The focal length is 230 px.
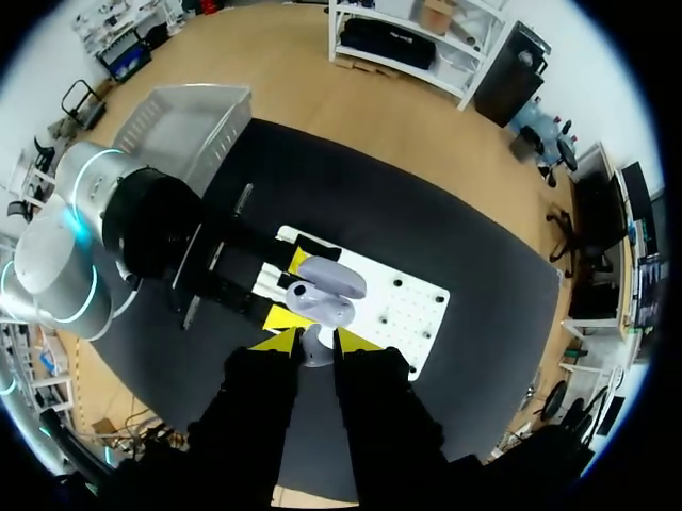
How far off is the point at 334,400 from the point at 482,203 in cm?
141.7

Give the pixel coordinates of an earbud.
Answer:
[311,349]

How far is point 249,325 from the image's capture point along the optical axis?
323 mm

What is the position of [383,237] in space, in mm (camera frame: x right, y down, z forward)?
(91, -17, 354)

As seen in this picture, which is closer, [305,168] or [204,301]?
[204,301]

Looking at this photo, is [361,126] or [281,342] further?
[361,126]

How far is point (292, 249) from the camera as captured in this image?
16.6 cm

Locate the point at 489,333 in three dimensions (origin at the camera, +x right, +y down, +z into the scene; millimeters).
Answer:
(307, 160, 320)

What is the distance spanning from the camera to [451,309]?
0.331 meters

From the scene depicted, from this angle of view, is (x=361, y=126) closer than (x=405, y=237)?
No

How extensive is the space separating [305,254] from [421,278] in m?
0.244

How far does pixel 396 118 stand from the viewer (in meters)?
1.283

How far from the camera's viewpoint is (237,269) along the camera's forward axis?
34.1cm

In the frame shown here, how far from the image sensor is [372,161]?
382 millimetres

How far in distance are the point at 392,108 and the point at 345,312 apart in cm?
160.8

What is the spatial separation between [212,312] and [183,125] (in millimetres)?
444

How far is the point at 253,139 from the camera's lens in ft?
1.270

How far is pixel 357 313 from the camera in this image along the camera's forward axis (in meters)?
0.324
